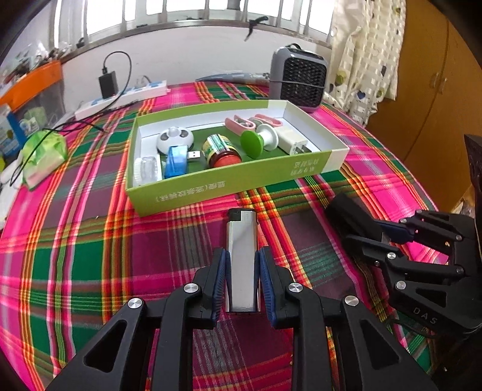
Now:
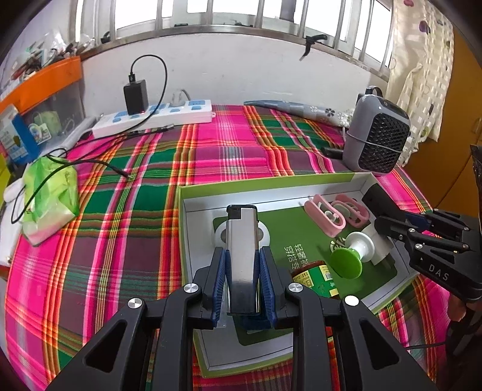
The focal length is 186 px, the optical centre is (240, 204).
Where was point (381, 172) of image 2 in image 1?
[307, 106]
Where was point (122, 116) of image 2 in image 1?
[98, 100]
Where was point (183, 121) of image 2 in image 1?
[145, 96]
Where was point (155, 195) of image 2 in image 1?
[121, 136]
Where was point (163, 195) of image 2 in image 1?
[127, 134]
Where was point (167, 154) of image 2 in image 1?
[132, 115]
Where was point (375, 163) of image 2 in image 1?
[297, 98]
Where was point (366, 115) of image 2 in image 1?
[279, 62]
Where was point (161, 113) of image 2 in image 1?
[127, 93]
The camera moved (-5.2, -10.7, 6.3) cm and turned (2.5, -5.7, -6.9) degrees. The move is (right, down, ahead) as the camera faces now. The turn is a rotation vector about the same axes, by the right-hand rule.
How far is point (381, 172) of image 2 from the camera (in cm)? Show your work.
In image 1: (307, 106)
Lens distortion: too large to triangulate
Depth by eye ≈ 24.5 cm
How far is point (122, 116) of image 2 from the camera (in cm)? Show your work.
In image 1: (98, 100)
Lens distortion: too large to triangulate
Depth by eye ≈ 29.2 cm
